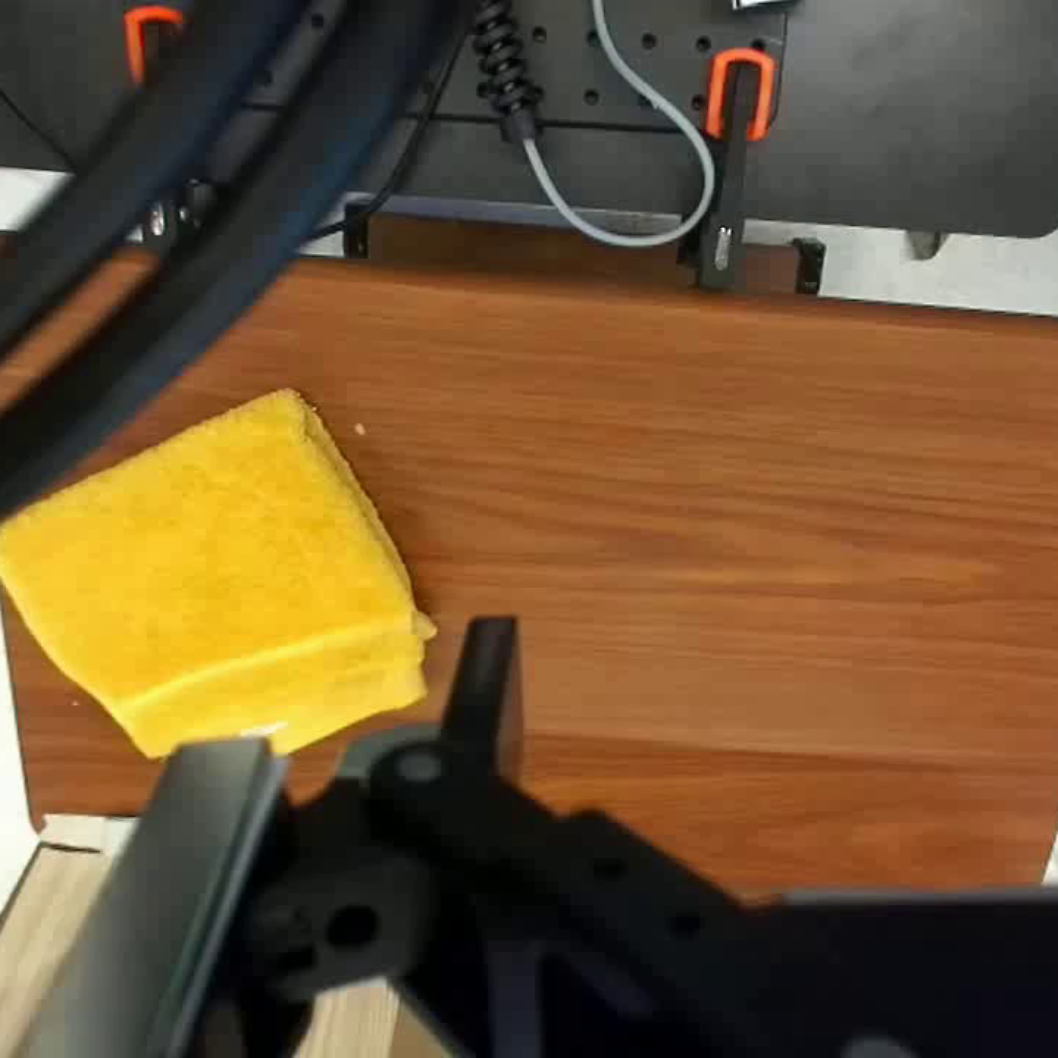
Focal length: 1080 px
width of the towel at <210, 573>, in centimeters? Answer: 18 centimeters
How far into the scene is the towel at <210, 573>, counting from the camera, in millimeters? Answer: 521 millimeters
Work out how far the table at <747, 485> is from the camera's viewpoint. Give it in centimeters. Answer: 54 centimeters
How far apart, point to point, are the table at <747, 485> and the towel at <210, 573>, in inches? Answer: 10 inches
